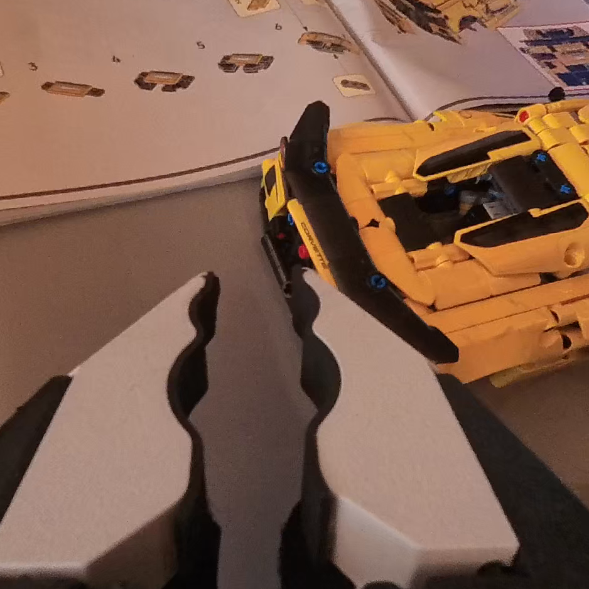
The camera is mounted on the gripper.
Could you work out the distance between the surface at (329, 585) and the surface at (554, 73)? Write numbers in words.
Thirty-six centimetres
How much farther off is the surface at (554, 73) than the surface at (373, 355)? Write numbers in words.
Twenty-seven centimetres
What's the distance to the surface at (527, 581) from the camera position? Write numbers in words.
Six centimetres
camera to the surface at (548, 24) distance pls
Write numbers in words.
Forty-one centimetres
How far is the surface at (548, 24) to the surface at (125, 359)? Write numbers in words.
Forty-four centimetres
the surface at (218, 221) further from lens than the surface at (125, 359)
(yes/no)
Yes
